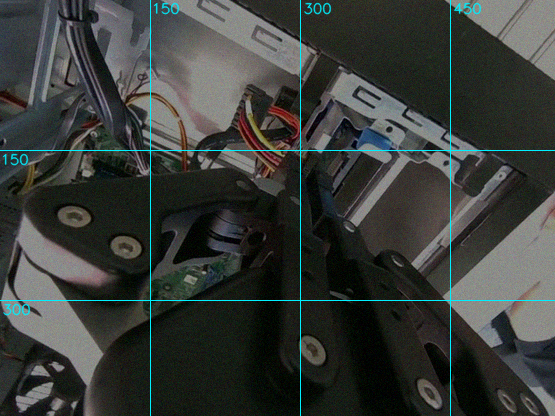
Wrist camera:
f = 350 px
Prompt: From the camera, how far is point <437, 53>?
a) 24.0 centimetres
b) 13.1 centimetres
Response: b

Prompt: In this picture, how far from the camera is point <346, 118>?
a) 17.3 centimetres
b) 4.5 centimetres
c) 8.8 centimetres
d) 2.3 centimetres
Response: a

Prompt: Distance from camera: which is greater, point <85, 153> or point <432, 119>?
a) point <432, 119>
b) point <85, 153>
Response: b

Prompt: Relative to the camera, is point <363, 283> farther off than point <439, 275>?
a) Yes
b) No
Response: b

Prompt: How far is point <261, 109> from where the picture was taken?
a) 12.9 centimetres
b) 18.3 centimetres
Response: b

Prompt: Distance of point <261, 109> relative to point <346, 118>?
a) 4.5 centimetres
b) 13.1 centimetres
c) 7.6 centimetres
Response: a

